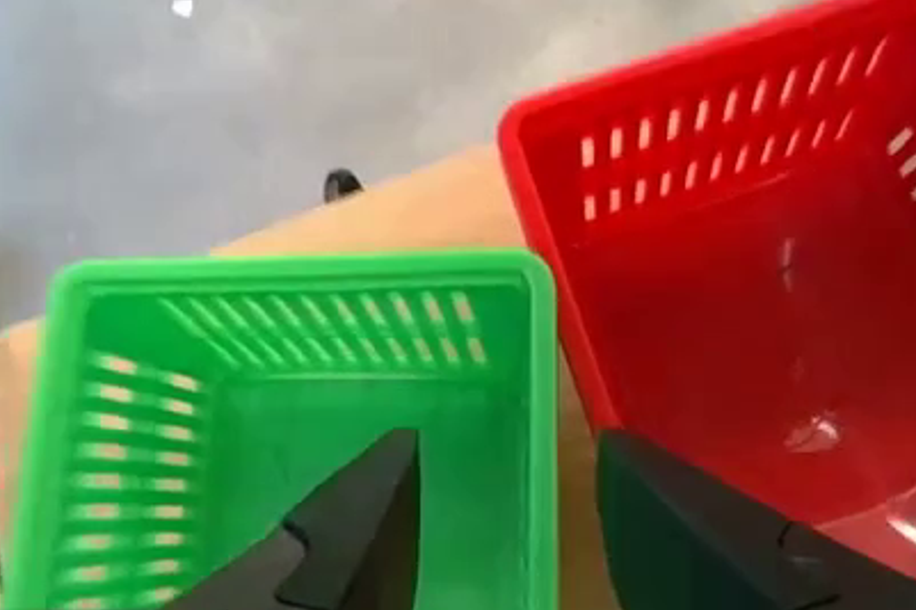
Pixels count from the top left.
fingertip approach offset of the red basket at column 814, row 282 (cm): 10.4
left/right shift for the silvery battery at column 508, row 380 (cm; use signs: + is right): Silvery battery not visible
